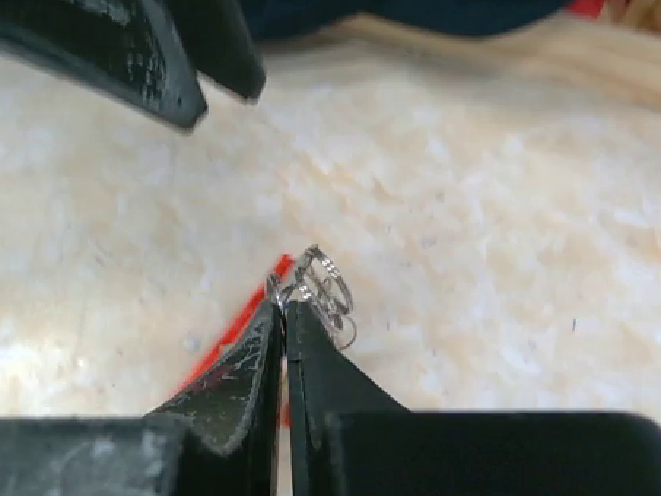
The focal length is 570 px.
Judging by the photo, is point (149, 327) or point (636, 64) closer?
point (149, 327)

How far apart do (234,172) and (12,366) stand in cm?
15.7

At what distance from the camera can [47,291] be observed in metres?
0.277

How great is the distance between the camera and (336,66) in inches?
16.08

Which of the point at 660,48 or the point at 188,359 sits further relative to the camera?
the point at 660,48

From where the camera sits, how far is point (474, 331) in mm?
307

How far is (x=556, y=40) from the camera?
400mm

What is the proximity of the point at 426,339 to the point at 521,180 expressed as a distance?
0.140m

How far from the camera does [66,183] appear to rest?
1.030 ft

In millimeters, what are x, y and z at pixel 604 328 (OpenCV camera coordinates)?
(152, 45, 322)

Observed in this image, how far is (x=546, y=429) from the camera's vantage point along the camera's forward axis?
0.035 meters

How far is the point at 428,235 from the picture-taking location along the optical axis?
33.8 centimetres

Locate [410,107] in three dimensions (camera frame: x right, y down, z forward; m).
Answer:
(0.055, -0.098, 0.397)

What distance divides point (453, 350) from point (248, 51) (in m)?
0.179

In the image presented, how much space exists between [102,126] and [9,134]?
0.053m

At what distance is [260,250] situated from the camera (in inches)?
12.30

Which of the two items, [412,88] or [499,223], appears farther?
[412,88]

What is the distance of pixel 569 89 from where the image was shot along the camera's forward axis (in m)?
0.432

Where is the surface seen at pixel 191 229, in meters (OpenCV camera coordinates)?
(-0.076, -0.010, 0.312)

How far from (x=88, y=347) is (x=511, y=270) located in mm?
231

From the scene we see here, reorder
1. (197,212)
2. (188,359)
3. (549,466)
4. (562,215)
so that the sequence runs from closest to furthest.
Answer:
(549,466), (188,359), (197,212), (562,215)

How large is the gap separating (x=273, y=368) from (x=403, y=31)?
36.6 cm

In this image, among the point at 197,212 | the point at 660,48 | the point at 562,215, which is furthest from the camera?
the point at 660,48
